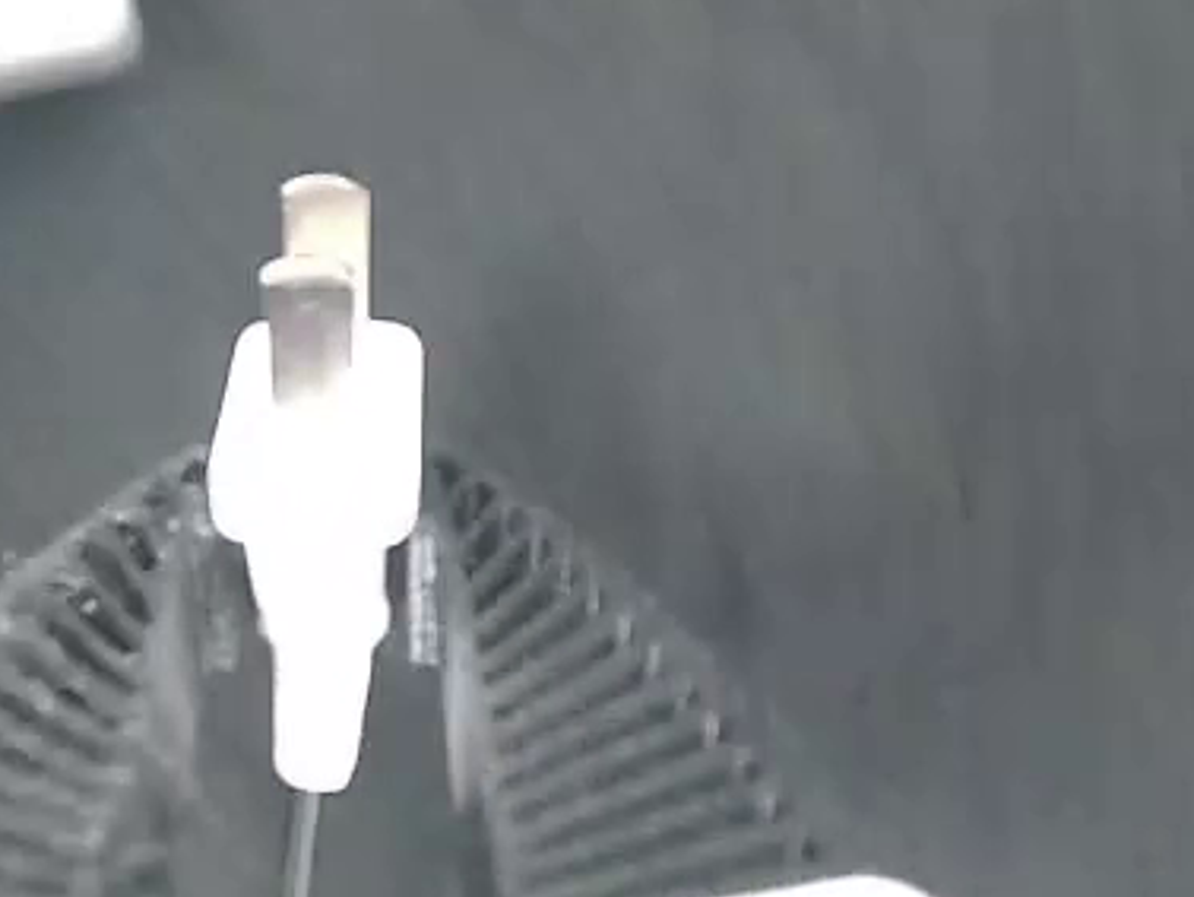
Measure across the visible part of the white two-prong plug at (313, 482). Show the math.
True size ≈ 1.8 cm
Opposite edges: (211, 459), (418, 507)
Size in the image = sqrt((418 - 211)^2 + (507 - 459)^2) = 212 px
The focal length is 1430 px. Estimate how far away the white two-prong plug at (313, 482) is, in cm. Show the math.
Distance = focal length * true size / size in the image = 1430 * 1.8 / 212 = 12.1 cm
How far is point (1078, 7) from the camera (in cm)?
15.9
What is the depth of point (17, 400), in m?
0.150
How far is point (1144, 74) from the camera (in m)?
0.161
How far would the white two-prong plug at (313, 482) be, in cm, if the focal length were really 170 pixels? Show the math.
Distance = focal length * true size / size in the image = 170 * 1.8 / 212 = 1.4 cm
